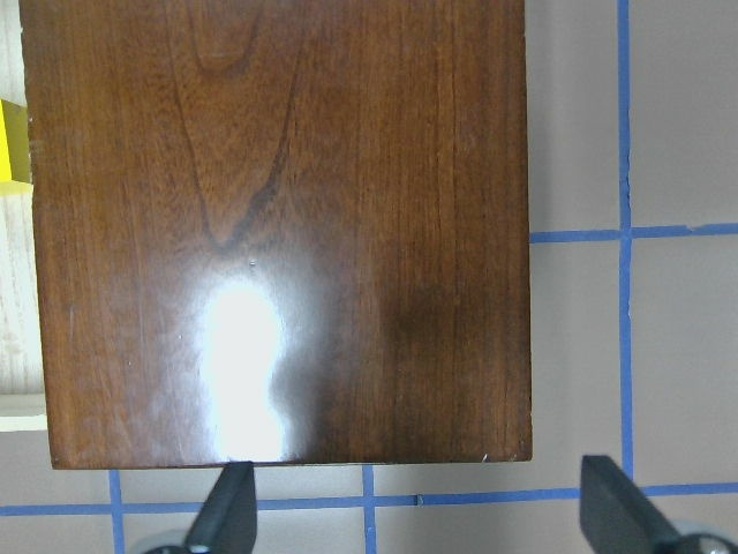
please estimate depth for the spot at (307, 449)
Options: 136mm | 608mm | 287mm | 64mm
287mm
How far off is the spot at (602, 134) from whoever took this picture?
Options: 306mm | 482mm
482mm
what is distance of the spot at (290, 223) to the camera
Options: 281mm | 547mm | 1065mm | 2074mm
281mm
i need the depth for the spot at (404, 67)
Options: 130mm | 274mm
274mm
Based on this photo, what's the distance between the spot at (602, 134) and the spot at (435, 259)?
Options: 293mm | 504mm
293mm
